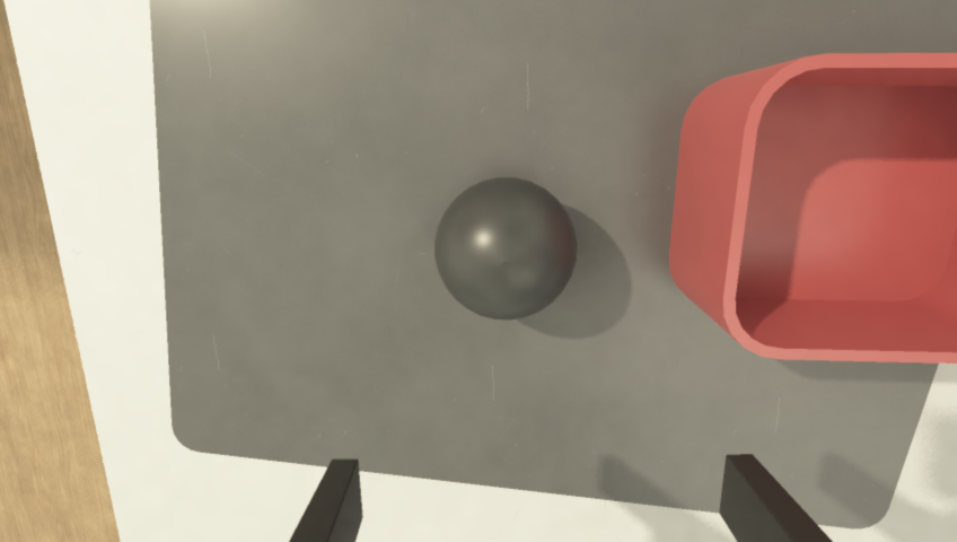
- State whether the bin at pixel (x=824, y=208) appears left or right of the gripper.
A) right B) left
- A
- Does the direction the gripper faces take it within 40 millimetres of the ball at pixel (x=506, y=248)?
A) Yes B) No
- B
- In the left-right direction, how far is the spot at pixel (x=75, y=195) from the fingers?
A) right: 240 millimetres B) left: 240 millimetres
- B
